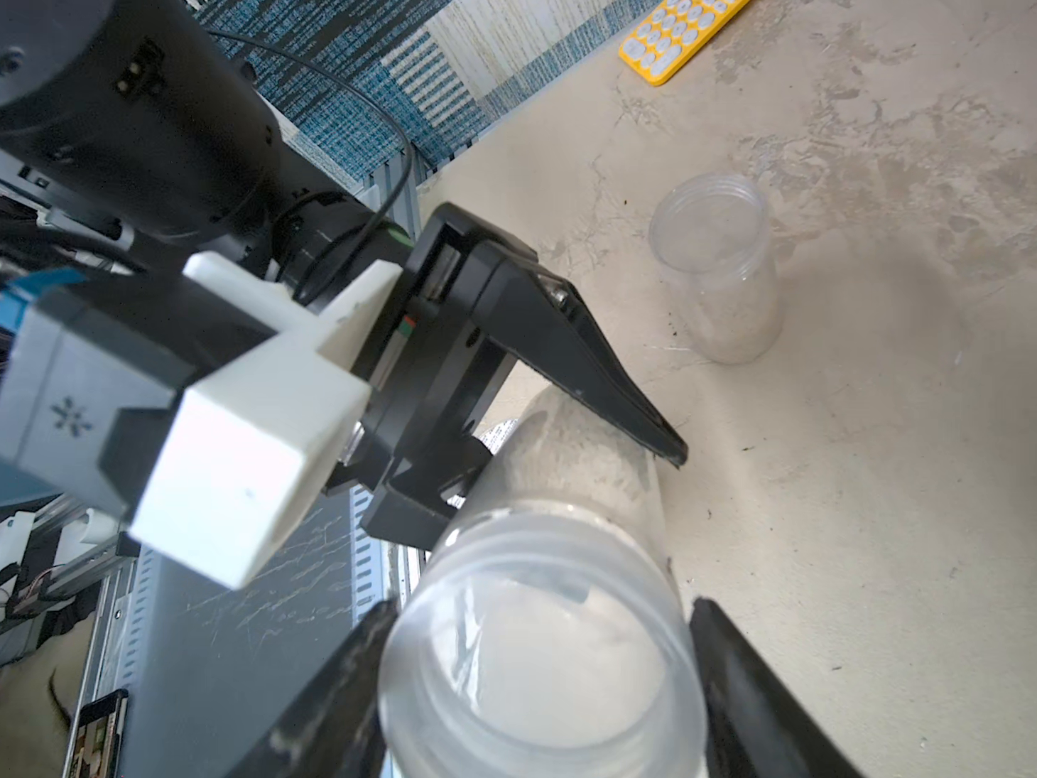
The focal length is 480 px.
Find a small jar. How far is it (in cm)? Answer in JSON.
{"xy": [710, 239], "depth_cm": 26.3}
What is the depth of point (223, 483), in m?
0.075
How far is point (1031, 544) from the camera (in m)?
0.249
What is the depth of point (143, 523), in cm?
7.7
